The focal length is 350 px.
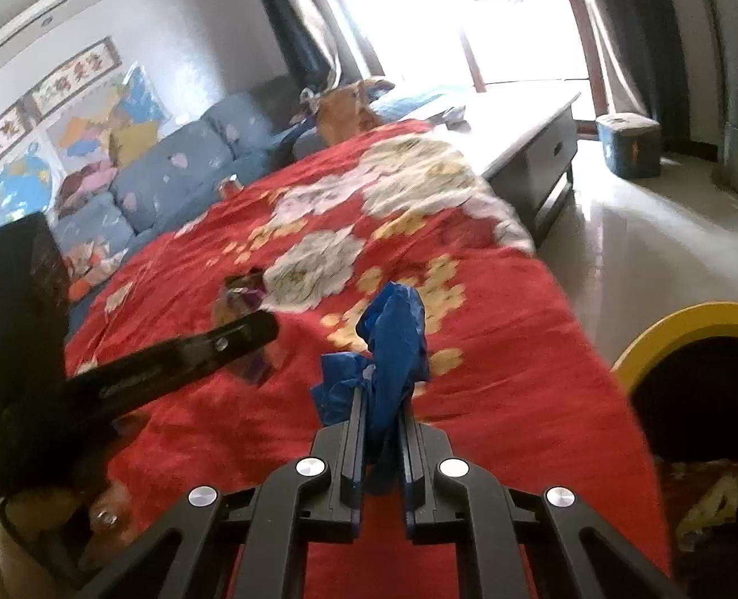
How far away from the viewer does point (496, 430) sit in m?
0.132

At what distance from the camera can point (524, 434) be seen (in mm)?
125

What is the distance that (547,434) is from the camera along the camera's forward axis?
0.394ft

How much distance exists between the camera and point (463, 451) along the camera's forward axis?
0.430ft

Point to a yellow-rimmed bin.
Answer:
(723,322)

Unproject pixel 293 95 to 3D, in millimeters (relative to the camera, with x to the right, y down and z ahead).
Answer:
(-652, -1742, 2547)

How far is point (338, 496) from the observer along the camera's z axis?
0.228ft

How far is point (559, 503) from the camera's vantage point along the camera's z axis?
0.058 m

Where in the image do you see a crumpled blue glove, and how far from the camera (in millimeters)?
(392,339), 113 millimeters

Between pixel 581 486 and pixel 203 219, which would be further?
pixel 203 219

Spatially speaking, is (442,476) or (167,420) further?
(167,420)

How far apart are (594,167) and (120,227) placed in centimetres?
289.7

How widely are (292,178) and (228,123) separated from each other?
93.57 inches

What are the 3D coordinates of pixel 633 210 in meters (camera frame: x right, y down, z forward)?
(1.006, -0.358, 1.015)

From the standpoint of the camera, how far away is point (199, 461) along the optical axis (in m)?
0.185

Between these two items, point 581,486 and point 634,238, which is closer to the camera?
point 581,486

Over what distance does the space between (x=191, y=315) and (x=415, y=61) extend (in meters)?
2.544

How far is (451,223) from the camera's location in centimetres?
25.5

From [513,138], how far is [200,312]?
84.2 centimetres
